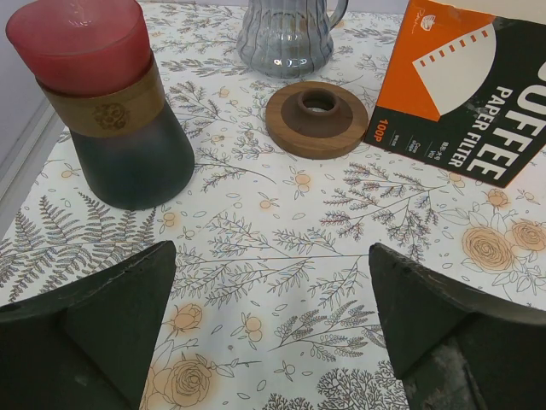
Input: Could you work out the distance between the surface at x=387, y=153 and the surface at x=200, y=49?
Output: It comes to 0.258 m.
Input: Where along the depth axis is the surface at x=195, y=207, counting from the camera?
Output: About 0.274 m from the camera.
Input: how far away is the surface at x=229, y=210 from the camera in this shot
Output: About 0.273 m from the camera.
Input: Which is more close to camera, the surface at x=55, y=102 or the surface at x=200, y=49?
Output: The surface at x=55, y=102 is the nearer one.
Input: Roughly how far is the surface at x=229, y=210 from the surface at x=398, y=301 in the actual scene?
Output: Estimated: 0.181 m.
